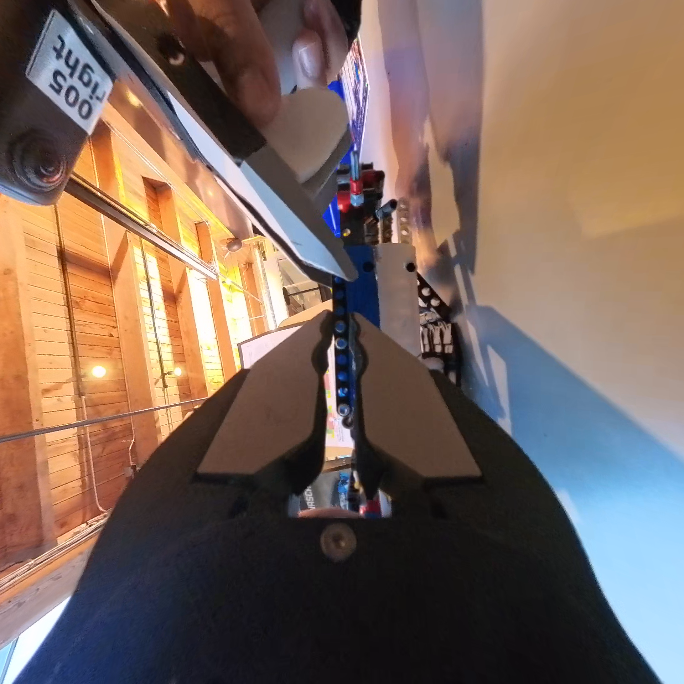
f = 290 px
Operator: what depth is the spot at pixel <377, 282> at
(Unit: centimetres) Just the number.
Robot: 14.5
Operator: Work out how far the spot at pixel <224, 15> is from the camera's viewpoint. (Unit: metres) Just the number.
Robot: 0.109
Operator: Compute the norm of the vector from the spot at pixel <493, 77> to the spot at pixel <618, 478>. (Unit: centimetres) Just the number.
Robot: 12.2
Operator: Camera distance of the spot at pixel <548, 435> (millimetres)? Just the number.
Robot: 103
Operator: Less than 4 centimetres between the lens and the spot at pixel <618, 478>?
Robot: no
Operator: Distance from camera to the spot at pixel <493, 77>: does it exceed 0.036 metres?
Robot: yes
